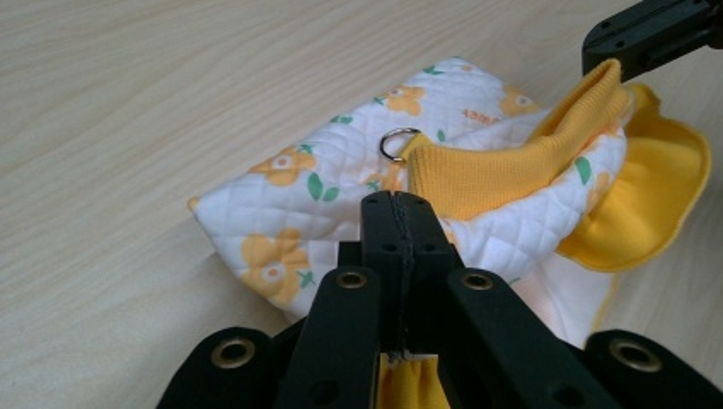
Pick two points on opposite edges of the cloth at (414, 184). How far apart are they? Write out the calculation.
Real size ~ 17.2 cm
Opposite edges: (251, 168), (686, 212)
Size in pixels = sqrt((686 - 251)**2 + (212 - 168)**2) = 437 px
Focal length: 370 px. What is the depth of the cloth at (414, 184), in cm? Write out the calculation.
Distance from the camera = focal length * real size / size in pixels = 370 * 17.2 / 437 = 14.6 cm
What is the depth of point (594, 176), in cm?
14.0
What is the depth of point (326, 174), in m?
0.156
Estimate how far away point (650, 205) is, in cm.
15.1
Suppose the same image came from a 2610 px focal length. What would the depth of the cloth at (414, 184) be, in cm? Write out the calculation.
Distance from the camera = focal length * real size / size in pixels = 2610 * 17.2 / 437 = 102.7 cm
